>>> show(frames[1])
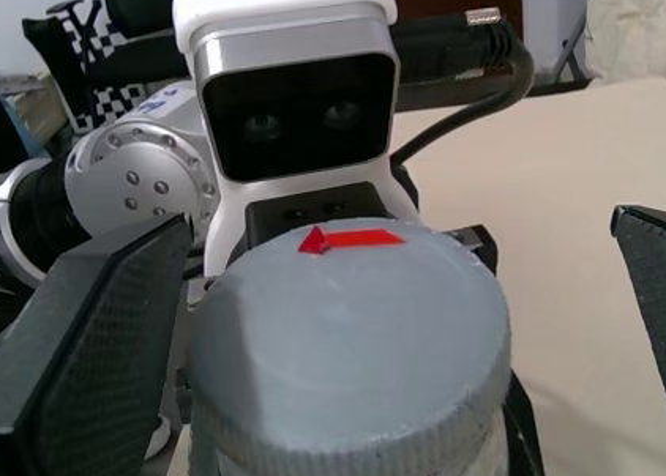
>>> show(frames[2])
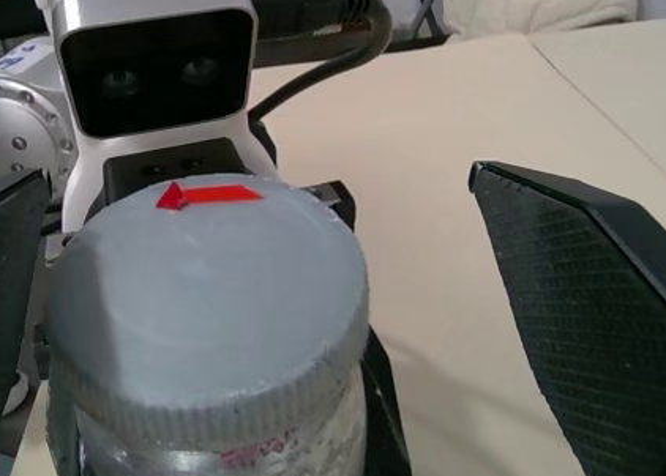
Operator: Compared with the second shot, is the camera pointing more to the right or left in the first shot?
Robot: left
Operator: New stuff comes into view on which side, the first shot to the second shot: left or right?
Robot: right
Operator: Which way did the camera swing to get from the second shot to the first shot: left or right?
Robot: left
